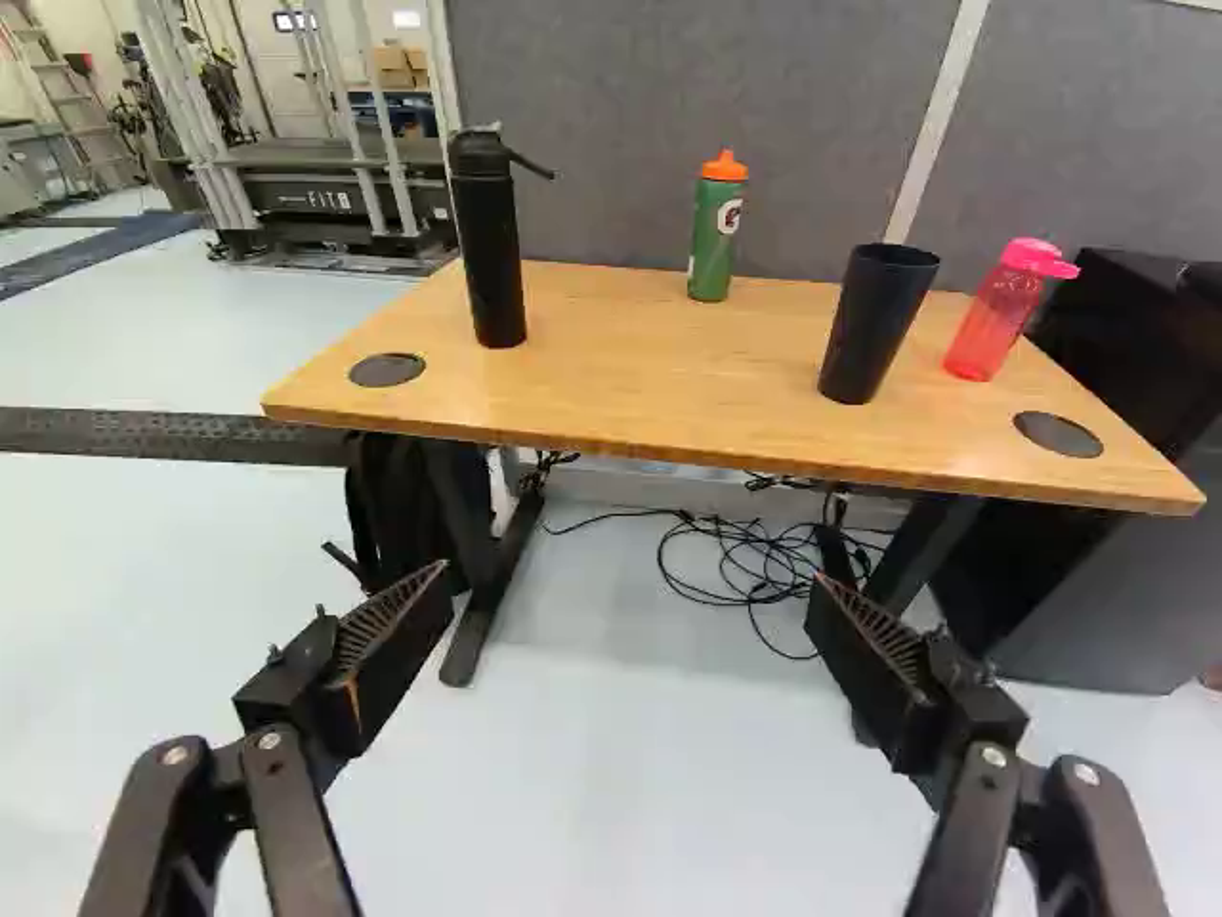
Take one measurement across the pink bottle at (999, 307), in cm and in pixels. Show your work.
Actual size ≈ 7.0 cm
Edges: (977, 290), (1022, 326)
Apparent size = √((1022 − 977)² + (326 − 290)²) = 58 px
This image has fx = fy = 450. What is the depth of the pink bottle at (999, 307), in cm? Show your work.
Depth = focal length × actual size ÷ apparent size = 450 × 7.0 ÷ 58 = 54.3 cm
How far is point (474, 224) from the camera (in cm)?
53.3
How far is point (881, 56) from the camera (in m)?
0.706
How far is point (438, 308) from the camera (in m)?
0.749
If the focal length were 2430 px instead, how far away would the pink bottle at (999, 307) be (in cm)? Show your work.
Depth = focal length × actual size ÷ apparent size = 2430 × 7.0 ÷ 58 = 293.3 cm
